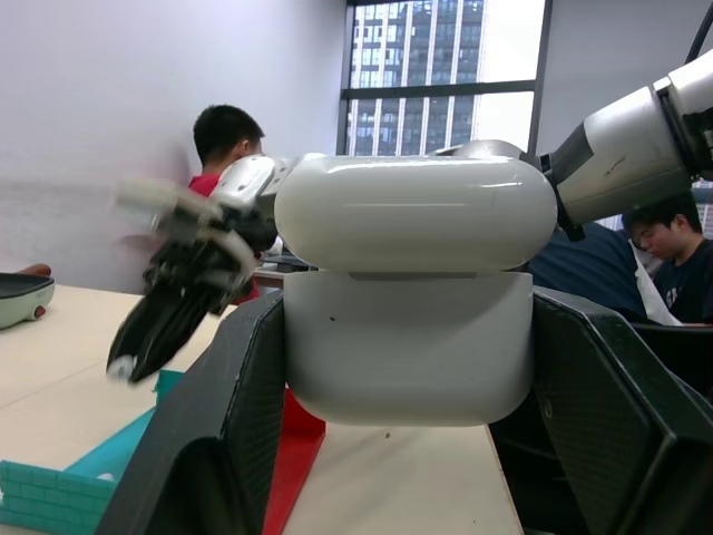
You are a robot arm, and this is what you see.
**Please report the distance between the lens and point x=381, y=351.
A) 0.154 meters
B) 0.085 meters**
B

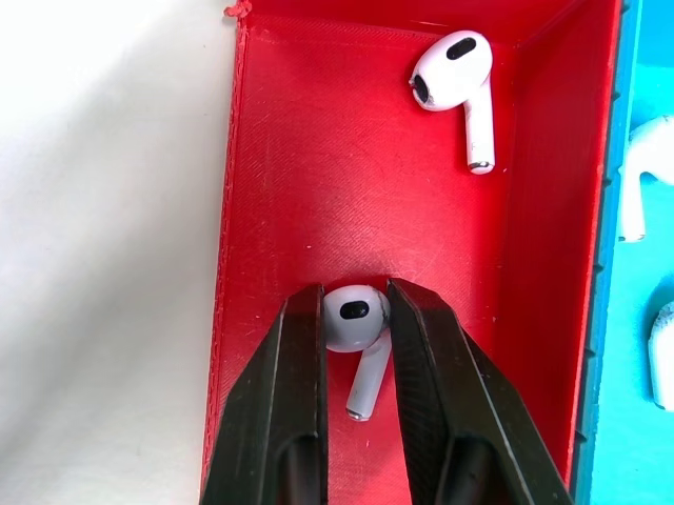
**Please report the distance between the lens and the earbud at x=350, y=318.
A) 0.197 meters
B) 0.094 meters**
B

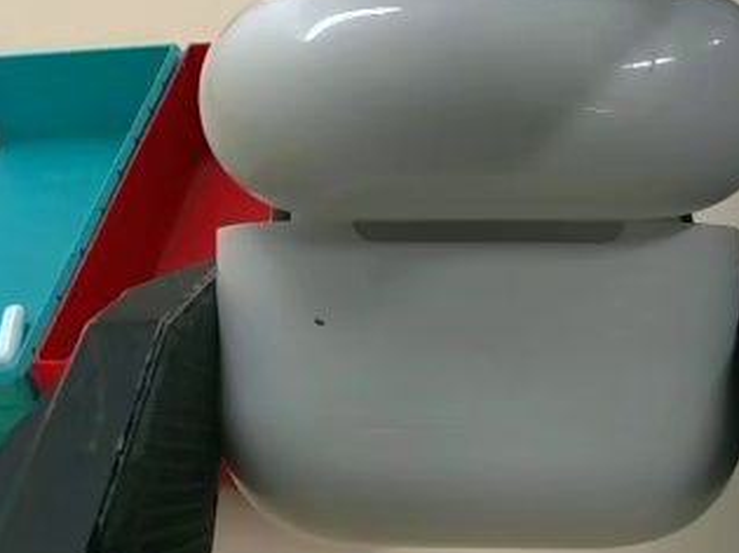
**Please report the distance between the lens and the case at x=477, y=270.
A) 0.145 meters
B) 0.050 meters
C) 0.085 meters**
C

